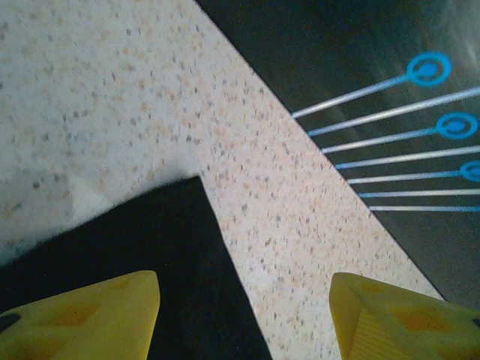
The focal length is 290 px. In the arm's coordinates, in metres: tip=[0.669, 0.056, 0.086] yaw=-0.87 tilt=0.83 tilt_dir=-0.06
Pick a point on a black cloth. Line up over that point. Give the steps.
Black cloth: at (149, 240)
Spot straight below the gripper: (167, 258)
Offset right in the image ≈ -0.008 m
Offset up in the image ≈ 0.009 m
Image right, in the arm's axes = (cos(yaw), sin(yaw)) = (cos(-0.87), sin(-0.87)) = (0.645, -0.764)
Image up, in the arm's axes = (-sin(yaw), cos(yaw)) = (0.764, 0.645)
Move = offset right × image right + offset up × image up = -0.008 × (0.645, -0.764) + 0.009 × (0.764, 0.645) = (0.002, 0.012) m
Goal = tip + move = (0.669, 0.056) + (0.002, 0.012) = (0.671, 0.068) m
Length of the move = √(0.002² + 0.012²) = 0.012 m
Already lined up (within 0.02 m)? 0.012 < 0.02, so yes
